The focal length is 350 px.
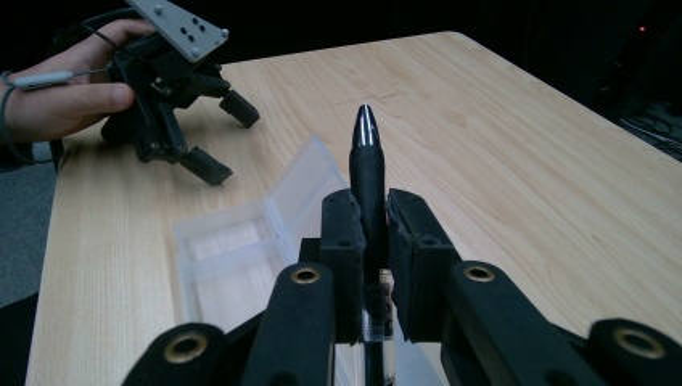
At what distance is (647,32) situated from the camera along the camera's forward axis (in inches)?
48.62

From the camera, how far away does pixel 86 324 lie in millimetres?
227

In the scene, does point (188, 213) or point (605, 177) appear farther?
point (605, 177)

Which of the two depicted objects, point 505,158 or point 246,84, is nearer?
point 505,158

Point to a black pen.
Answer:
(367, 172)

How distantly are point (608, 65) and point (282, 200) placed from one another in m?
1.46

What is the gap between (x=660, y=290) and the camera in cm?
26.4

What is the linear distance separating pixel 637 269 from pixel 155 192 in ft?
1.34

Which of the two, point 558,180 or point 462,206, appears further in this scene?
point 558,180

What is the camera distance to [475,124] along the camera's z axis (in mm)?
410

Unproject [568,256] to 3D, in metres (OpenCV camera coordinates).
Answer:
(0.186, 0.052, 0.283)

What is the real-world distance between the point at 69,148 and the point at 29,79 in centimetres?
8.7

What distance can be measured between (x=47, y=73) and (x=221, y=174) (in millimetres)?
158

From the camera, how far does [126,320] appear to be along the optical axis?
23.0cm

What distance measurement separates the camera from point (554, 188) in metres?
0.34

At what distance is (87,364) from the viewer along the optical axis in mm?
210

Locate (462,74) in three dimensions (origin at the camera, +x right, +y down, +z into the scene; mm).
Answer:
(174, -168, 497)

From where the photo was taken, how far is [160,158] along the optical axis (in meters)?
0.28
